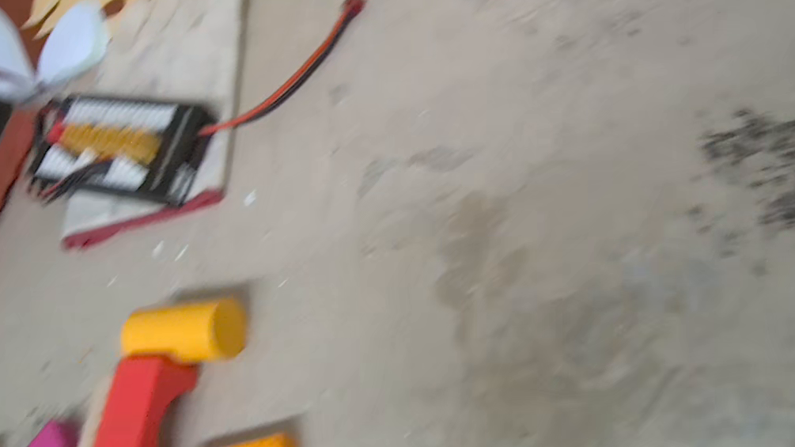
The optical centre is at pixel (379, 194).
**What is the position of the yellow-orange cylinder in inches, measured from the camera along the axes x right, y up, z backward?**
[-3.8, -2.4, -10.7]

